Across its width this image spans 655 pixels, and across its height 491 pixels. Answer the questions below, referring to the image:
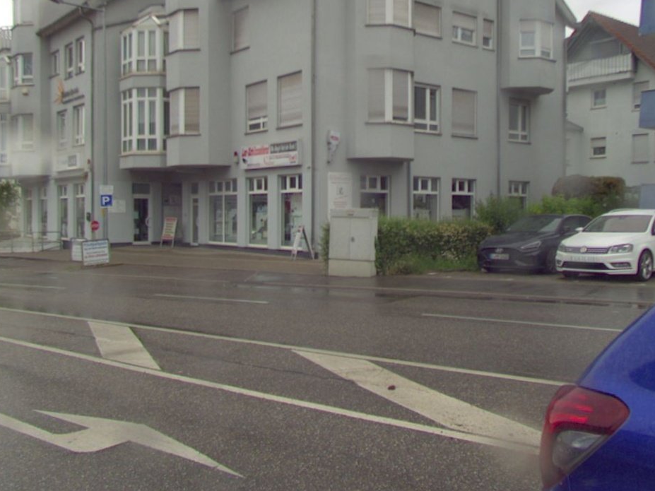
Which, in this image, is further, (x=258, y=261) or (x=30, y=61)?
(x=30, y=61)

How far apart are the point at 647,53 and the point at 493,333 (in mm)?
35199

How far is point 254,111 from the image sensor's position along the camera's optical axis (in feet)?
81.2

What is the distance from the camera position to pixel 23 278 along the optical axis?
19.7 m

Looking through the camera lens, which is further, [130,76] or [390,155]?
[130,76]

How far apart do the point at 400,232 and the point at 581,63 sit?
27.7 meters

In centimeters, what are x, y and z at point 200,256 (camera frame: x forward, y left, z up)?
(2512, 455, -38)

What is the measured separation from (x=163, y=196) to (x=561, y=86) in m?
17.6

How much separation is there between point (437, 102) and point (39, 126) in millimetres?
18527

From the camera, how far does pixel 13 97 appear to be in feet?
107

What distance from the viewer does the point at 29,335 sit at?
30.1ft

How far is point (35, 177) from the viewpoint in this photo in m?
32.2

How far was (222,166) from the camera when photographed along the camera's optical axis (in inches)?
1012

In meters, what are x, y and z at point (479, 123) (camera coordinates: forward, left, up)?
(26.70, -5.75, 4.47)

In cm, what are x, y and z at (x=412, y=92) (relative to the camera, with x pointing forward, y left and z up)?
(2339, -285, 498)

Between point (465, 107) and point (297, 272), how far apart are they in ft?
36.7

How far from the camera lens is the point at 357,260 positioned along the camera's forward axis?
16384mm

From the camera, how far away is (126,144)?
27.3m

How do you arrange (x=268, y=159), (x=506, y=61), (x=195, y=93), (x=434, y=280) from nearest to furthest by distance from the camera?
(x=434, y=280) < (x=268, y=159) < (x=195, y=93) < (x=506, y=61)

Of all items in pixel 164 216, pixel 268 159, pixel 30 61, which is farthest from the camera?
pixel 30 61

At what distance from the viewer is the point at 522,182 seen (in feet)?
94.0

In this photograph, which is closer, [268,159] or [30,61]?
[268,159]

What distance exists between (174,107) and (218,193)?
363cm
